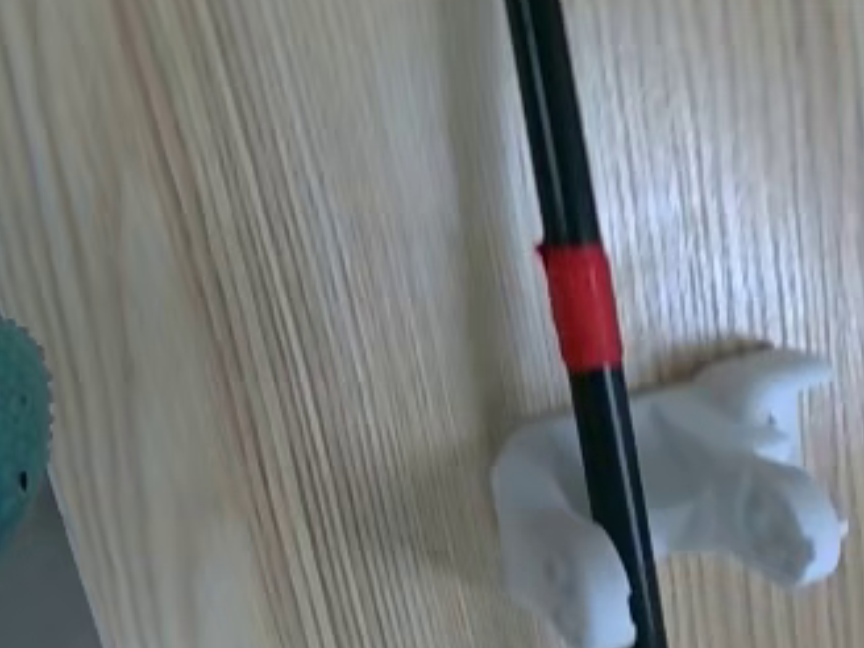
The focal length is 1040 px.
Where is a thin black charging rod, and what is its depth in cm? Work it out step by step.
Position in the image: (549, 133)
Endpoints: (544, 267), (606, 256)
Size in pixels = √((606 - 544)² + (267 - 256)²) = 63 px
Physical size ≈ 1.3 cm
Depth = focal length × physical size / size in pixels = 1040 × 1.3 / 63 = 21.5 cm
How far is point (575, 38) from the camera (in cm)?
22.9
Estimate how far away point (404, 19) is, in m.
0.215
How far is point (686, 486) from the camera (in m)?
0.229
